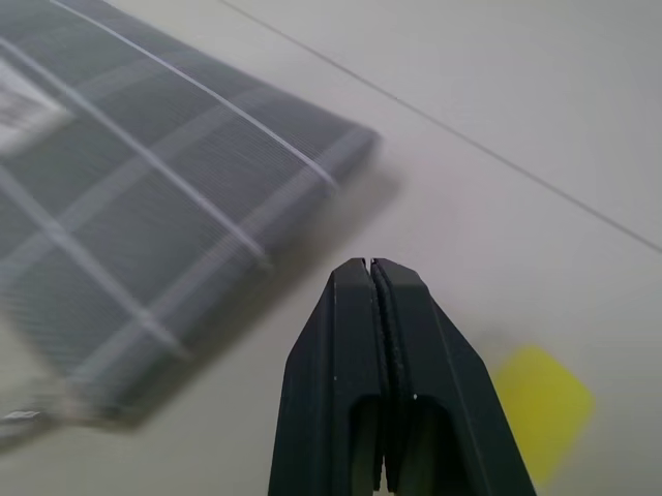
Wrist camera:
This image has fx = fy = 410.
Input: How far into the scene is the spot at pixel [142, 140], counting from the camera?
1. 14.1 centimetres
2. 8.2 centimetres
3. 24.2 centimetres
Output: 1. 14.1 centimetres
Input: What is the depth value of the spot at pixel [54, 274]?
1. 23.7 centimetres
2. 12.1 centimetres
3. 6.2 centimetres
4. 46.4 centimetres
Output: 2. 12.1 centimetres
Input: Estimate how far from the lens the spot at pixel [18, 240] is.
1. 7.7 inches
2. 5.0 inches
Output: 2. 5.0 inches
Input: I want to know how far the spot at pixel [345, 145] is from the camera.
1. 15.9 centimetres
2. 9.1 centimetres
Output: 1. 15.9 centimetres
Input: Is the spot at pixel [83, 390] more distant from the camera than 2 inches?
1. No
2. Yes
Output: 2. Yes
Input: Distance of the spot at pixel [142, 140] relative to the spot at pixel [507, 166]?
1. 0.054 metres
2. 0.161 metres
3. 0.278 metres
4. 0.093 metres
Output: 2. 0.161 metres
